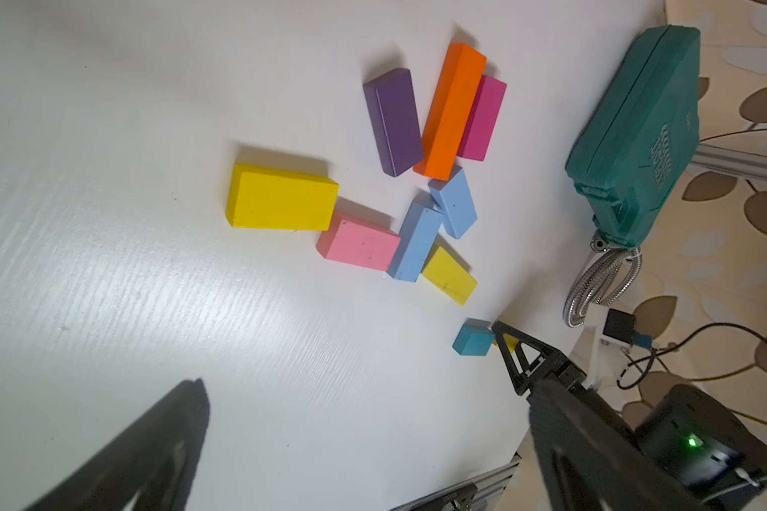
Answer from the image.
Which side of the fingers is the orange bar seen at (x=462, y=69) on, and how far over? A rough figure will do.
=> From here, 6 centimeters right.
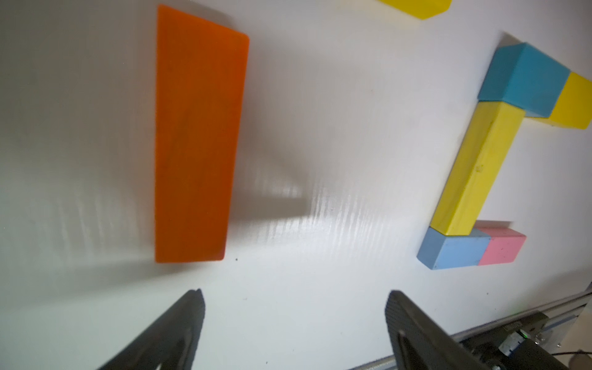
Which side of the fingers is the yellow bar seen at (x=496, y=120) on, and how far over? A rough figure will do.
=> From here, 13 centimeters right.
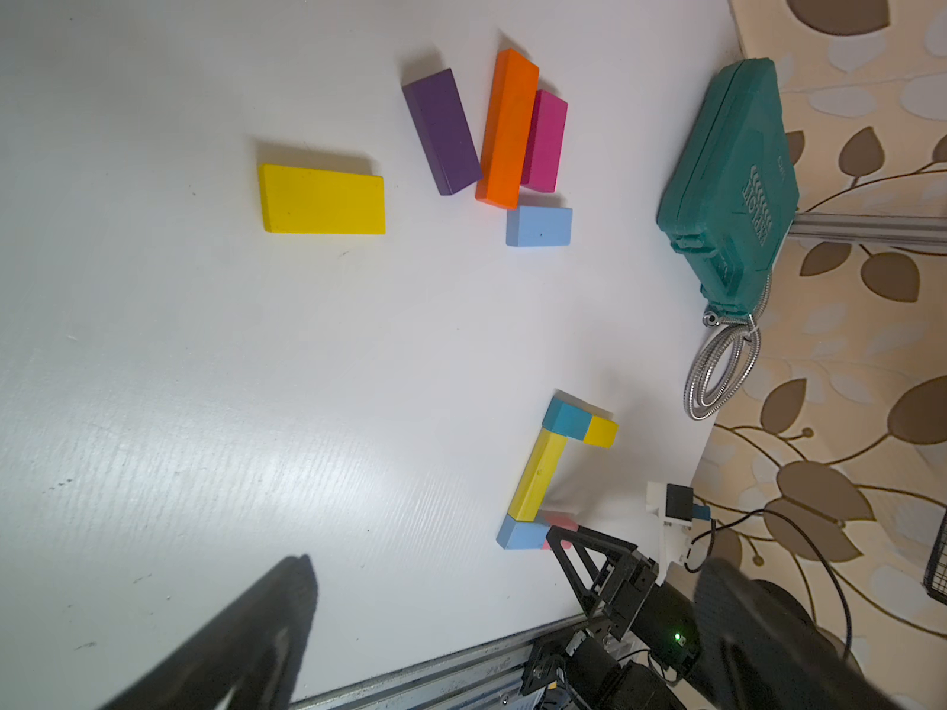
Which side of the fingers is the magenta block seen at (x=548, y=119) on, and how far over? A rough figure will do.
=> From here, 3 centimeters right.
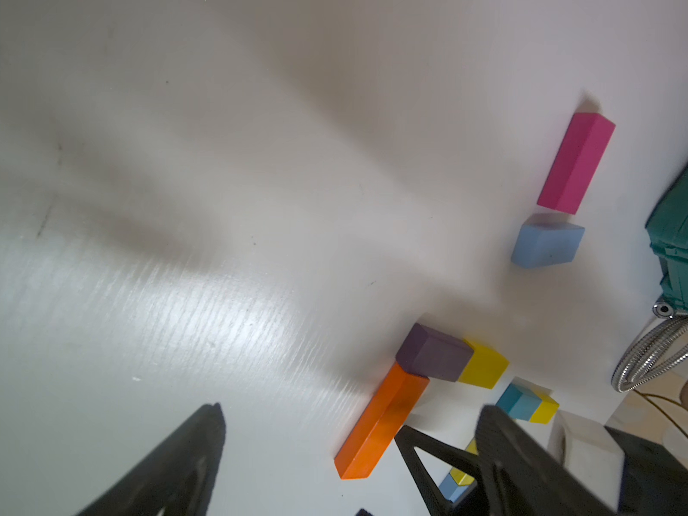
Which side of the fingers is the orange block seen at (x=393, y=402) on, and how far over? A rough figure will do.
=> From here, 3 centimeters right.
